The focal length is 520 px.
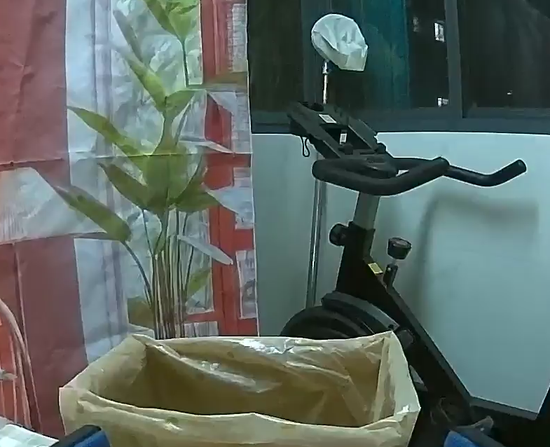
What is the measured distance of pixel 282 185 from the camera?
1.60m

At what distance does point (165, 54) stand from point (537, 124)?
2.920 ft

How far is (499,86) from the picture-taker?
130.6 centimetres

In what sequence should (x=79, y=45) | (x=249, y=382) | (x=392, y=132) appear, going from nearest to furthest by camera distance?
(x=249, y=382), (x=79, y=45), (x=392, y=132)

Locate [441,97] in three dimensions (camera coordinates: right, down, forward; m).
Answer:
(0.488, -0.387, 1.480)

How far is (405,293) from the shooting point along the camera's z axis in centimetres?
143.7

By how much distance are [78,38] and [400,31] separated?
1107 millimetres

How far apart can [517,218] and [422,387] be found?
465mm

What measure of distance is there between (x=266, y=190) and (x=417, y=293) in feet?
1.78

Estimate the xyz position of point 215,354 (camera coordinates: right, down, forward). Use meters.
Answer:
(-0.066, 0.144, 0.568)

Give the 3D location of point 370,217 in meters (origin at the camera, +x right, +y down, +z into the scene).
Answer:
(0.215, -0.016, 1.181)

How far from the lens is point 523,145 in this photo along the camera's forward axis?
115.0cm

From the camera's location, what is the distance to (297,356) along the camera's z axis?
545 mm

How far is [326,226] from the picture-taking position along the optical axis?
5.347 feet

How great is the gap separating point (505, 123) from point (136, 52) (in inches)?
35.99

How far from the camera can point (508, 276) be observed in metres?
1.19

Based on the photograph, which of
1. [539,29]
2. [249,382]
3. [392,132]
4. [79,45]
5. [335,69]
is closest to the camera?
[249,382]

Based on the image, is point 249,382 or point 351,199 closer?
point 249,382

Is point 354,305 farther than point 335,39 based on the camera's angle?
No

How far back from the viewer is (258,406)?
1.818ft

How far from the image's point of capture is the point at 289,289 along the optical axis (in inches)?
63.21

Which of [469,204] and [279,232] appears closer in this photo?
[469,204]

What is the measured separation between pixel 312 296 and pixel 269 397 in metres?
1.05
